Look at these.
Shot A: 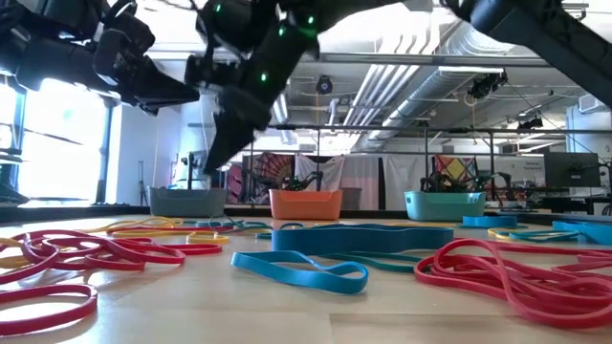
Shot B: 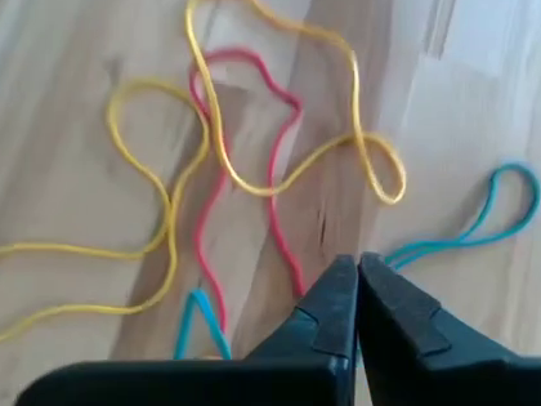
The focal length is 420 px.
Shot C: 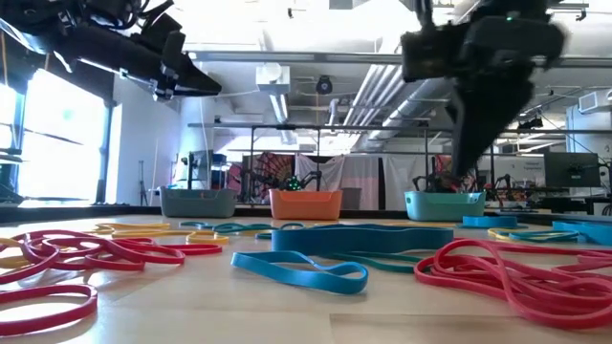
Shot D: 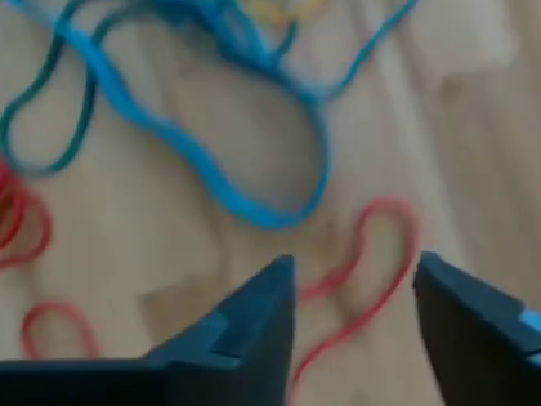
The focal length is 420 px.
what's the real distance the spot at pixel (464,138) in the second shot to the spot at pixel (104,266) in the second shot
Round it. distance from the spot at pixel (464,138) in the second shot to the spot at pixel (104,266) in the second shot is roughly 7 inches
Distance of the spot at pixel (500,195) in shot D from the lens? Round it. In camera coordinates, the spot at pixel (500,195) in shot D has a depth of 6 inches.
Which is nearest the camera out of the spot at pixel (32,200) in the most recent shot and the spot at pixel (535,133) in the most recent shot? Depth-wise, of the spot at pixel (32,200) in the most recent shot and the spot at pixel (535,133) in the most recent shot, the nearer is the spot at pixel (535,133) in the most recent shot.
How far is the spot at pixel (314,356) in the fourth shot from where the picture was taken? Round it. Seen from the camera, the spot at pixel (314,356) in the fourth shot lies at a depth of 7 inches.
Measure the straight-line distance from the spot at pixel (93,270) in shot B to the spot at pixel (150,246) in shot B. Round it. The estimated distance from the spot at pixel (150,246) in shot B to the spot at pixel (93,270) in shot B is 1 inch.
